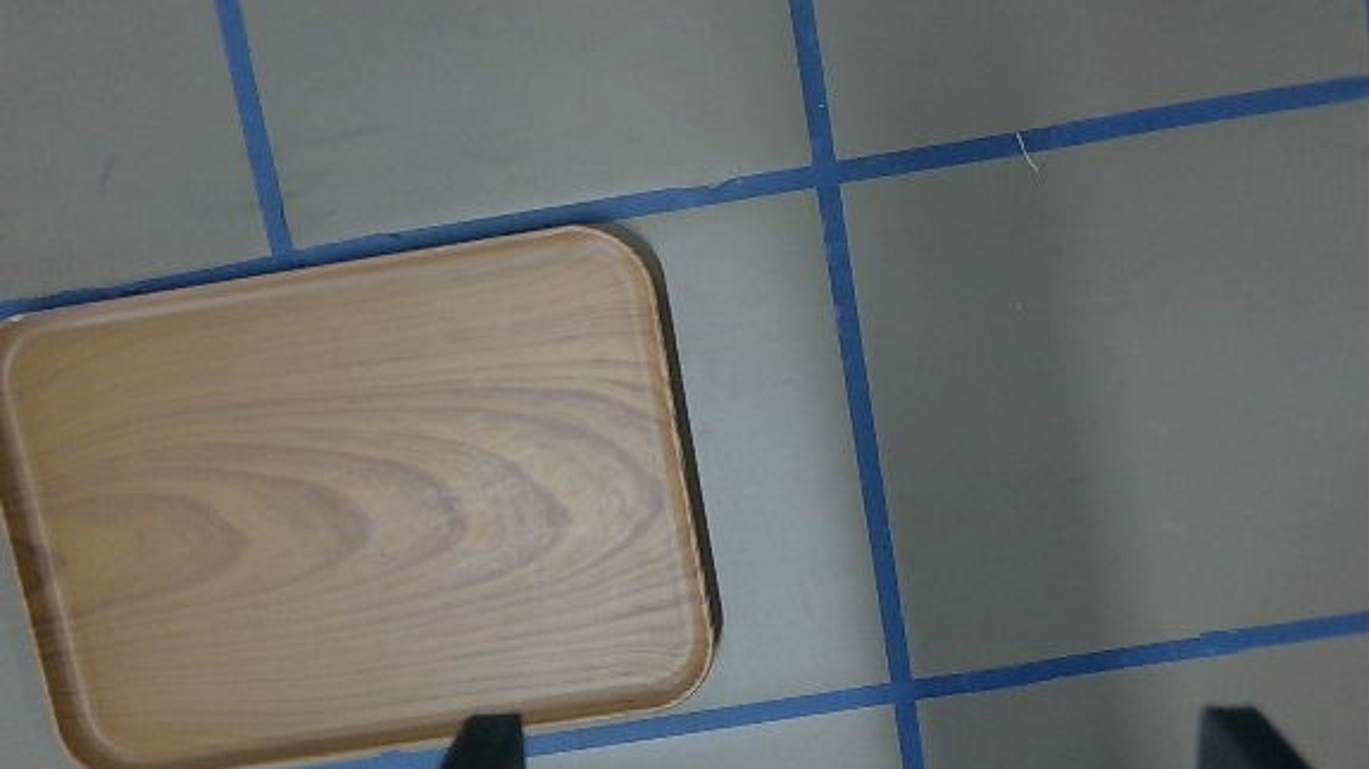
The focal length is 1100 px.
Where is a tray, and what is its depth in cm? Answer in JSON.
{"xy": [358, 505], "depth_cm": 49.8}
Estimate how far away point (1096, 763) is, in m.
0.513
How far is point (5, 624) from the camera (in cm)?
51.0
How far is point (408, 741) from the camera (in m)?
0.513
